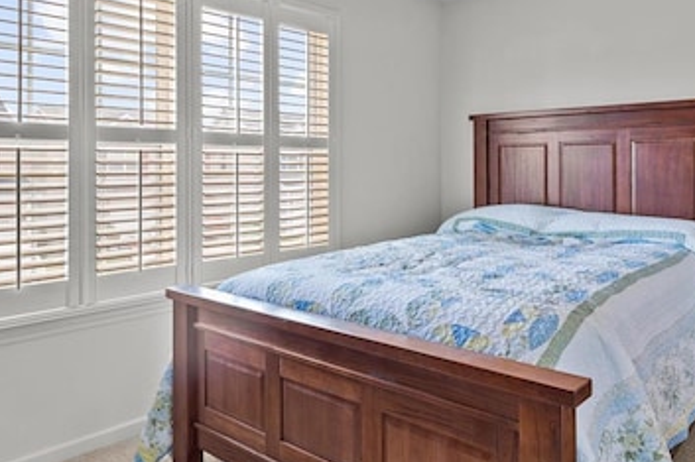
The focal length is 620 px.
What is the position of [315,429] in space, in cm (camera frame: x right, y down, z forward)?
(-9, 63, 210)

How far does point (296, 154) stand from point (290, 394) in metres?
1.74

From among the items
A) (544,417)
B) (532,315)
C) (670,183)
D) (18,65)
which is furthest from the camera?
(670,183)

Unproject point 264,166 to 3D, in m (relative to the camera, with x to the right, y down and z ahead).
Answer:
(-0.43, -0.36, 3.47)

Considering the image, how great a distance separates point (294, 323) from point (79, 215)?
50.9 inches

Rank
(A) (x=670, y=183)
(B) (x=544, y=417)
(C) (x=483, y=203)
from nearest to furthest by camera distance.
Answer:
1. (B) (x=544, y=417)
2. (A) (x=670, y=183)
3. (C) (x=483, y=203)

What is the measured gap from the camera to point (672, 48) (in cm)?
326

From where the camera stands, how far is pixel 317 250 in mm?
3799

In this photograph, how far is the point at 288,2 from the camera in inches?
137

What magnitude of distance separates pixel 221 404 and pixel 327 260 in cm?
69

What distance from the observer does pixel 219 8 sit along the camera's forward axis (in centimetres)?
320

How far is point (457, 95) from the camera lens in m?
4.44

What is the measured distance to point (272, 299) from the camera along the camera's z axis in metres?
2.37

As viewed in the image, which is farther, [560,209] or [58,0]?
[560,209]

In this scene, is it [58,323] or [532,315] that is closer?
[532,315]

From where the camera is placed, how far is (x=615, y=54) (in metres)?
3.52

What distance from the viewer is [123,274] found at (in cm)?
303

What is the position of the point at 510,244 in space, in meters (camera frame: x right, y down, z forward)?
(0.85, 0.07, 3.15)

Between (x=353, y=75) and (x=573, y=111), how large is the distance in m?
1.40

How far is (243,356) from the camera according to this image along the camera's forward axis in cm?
235

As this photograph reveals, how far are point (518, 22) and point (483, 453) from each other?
3178 millimetres

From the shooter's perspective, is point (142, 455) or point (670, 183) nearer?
point (142, 455)

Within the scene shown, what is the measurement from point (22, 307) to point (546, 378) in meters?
2.18
